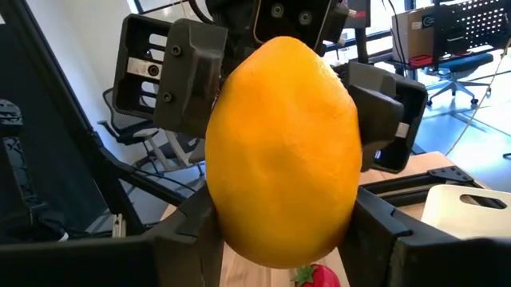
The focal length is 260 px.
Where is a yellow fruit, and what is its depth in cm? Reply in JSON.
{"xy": [284, 152], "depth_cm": 6.6}
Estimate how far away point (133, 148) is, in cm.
320.4
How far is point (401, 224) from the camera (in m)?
0.07
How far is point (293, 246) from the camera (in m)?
0.07
